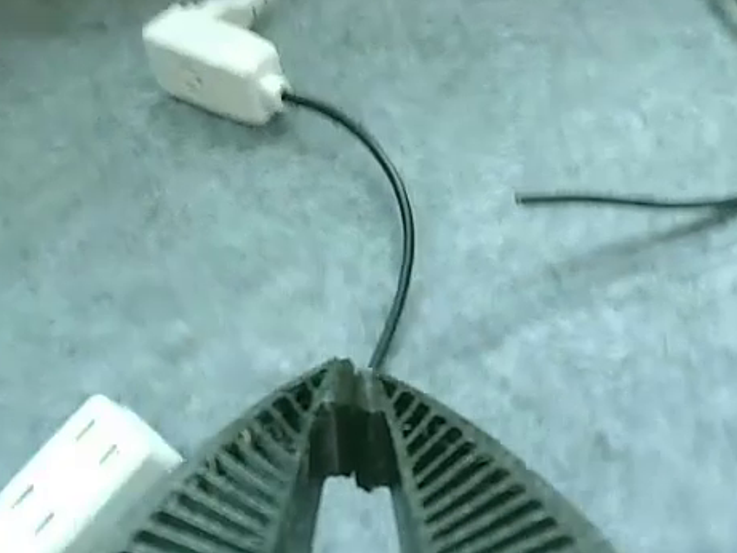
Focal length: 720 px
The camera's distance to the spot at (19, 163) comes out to 311 mm.
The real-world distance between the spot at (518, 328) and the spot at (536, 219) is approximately 43 mm.
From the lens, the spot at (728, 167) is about 245 mm away.
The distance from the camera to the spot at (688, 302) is 223 mm.
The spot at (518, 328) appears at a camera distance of 229 mm.
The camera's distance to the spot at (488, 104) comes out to 279 mm.
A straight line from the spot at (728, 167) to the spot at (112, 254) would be 226 mm long.
